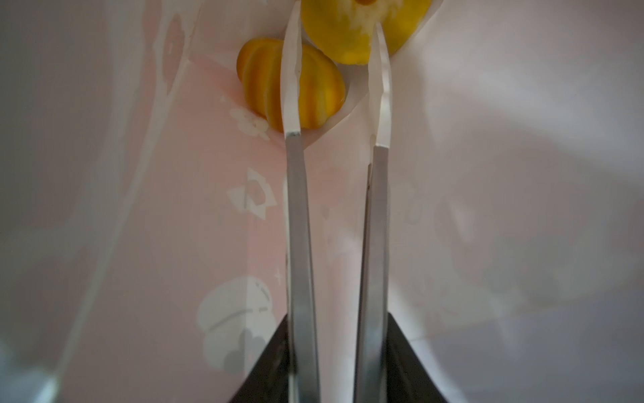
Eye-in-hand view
Operator: Which is the more faraway one, the surface at (400,320) or the surface at (290,271)?
Robot: surface at (400,320)
Operator: Depth reading at the surface at (571,277) in centimeters?
Robot: 12.0
Operator: What distance is the surface at (498,184) from the camera at in centimeters?
Robot: 13.8
Operator: I need the depth offset of the surface at (423,309) relative to the surface at (375,350), please. Give it in centimeters.
Robot: 9.4
Operator: Under 10 centimetres from the camera, the surface at (450,266)?
Robot: no
Operator: How far do you reckon the surface at (375,350) is from the surface at (498,184) in centimeters?
Robot: 12.2
